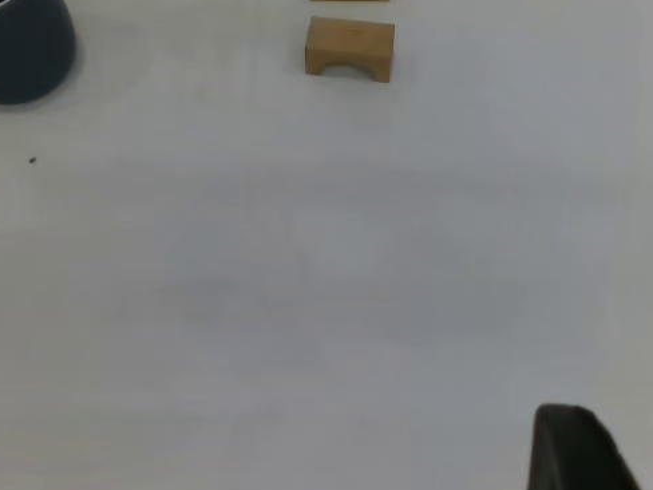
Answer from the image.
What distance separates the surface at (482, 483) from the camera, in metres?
About 0.450 m
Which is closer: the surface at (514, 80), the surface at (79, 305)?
The surface at (79, 305)
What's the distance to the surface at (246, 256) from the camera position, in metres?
About 0.516 m
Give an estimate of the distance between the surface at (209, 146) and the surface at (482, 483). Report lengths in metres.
About 0.279 m
